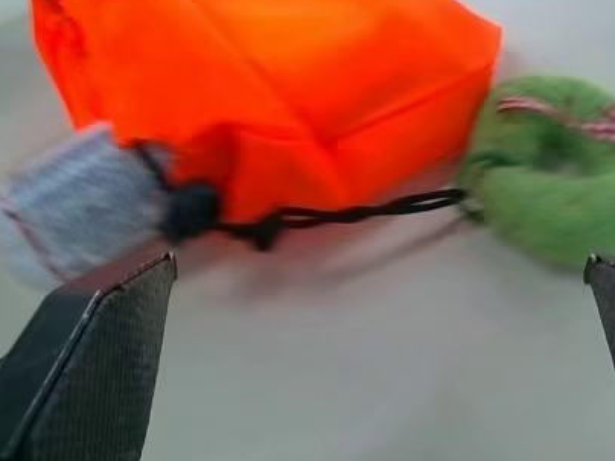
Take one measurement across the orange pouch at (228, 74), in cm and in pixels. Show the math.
Physical size ≈ 16.0 cm
Edge pixels: (35, 37), (470, 121)
Size in pixels = √((470 - 35)² + (121 - 37)²) = 443 px
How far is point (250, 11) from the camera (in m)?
0.19
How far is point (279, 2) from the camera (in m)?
0.20
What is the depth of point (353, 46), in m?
0.19
